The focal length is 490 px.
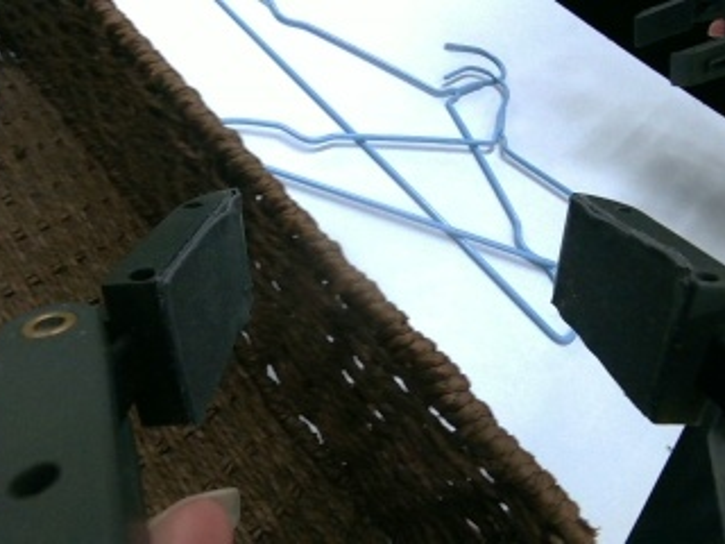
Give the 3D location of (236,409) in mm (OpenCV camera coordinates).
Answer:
(-56, 62, 222)

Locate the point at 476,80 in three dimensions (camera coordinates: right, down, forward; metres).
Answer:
(0.101, -0.169, 0.430)

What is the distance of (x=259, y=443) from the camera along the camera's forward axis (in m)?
0.22

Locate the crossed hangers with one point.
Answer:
(384, 141)

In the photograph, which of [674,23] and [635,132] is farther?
[635,132]

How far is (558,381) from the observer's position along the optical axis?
277mm

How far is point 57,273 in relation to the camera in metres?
0.24

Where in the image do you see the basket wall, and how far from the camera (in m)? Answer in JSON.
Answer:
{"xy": [350, 375], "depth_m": 0.160}

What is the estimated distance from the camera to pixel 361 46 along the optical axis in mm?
415

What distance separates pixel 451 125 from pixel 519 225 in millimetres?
103

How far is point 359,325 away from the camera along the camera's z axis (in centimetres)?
13.9

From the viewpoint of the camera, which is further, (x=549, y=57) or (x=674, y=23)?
(x=549, y=57)

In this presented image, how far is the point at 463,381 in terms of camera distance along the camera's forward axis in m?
0.12

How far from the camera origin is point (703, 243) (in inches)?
15.03

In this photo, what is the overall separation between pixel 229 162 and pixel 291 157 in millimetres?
177

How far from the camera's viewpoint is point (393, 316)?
5.15 inches

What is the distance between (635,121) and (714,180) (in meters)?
0.09

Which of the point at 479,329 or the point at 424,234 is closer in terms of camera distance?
the point at 479,329

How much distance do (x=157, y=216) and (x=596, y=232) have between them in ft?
0.72
